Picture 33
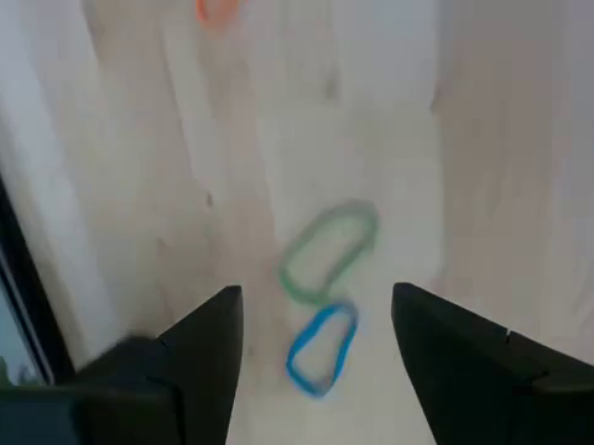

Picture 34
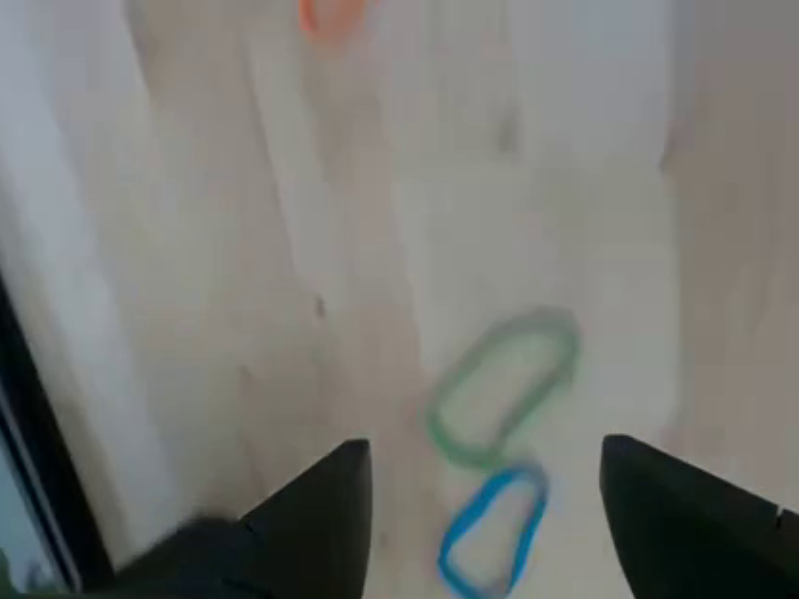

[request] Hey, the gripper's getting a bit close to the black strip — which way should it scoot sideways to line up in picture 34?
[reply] left
